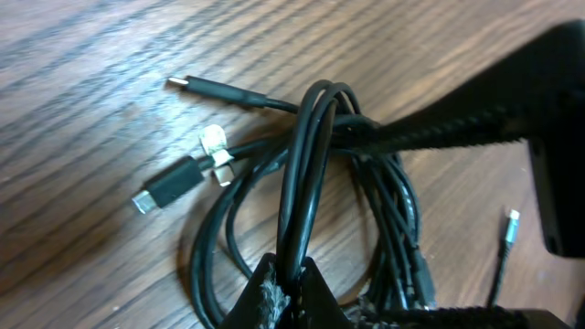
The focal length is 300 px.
[request] How far away does pixel <569, 79> sit from the point where this was shot? A rough figure will do.
[reply] about 8cm
[request] I need to know which is nearer the camera, pixel <15, 163> or pixel <494, 211>.
[reply] pixel <15, 163>
[request] I'd like the distance from the camera to pixel <571, 44>. A rough figure will do.
[reply] about 8cm
[request] dist pixel <15, 163> to pixel <569, 79>? A rough figure will do.
[reply] about 17cm
[request] depth from camera for pixel <566, 66>
A rough figure will do.
[reply] about 8cm
